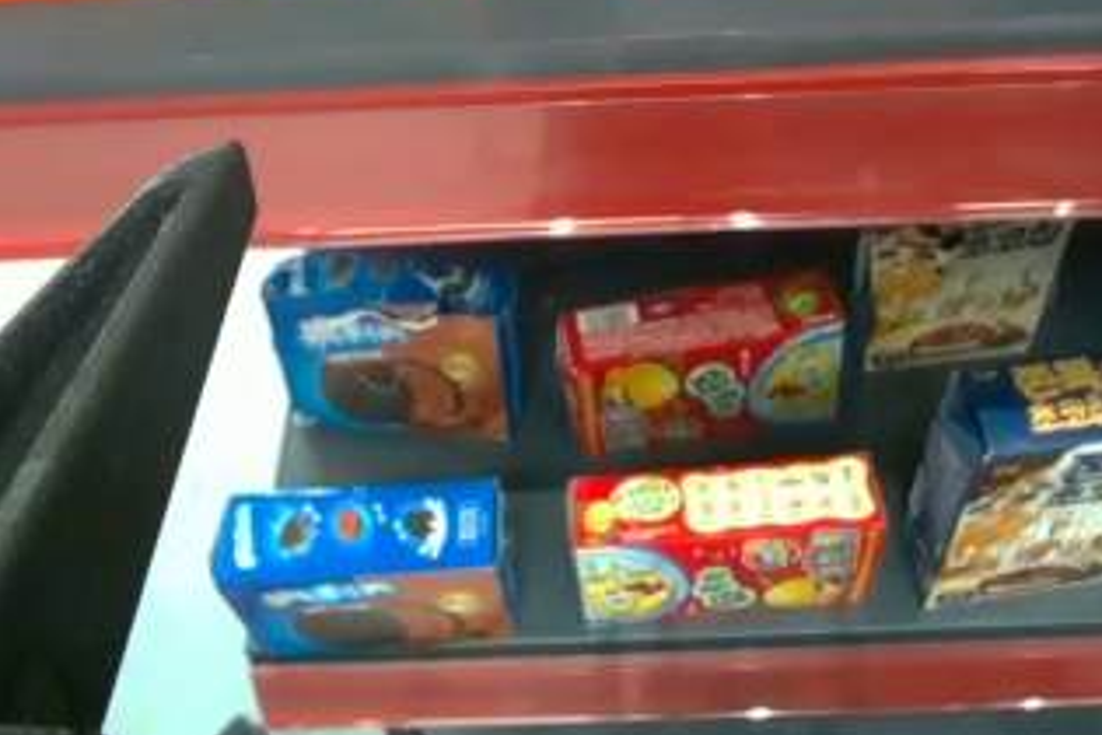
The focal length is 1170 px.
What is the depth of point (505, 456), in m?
0.650
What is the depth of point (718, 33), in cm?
27.7
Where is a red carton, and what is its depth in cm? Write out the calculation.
Location: (694, 365)
Edges: (564, 382), (842, 345)
Apparent size = √((842 - 564)² + (382 - 345)²) = 280 px
Real size ≈ 14.7 cm
Distance from the camera = focal length × real size / apparent size = 1170 × 14.7 / 280 = 61.4 cm
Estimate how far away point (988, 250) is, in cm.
60.2
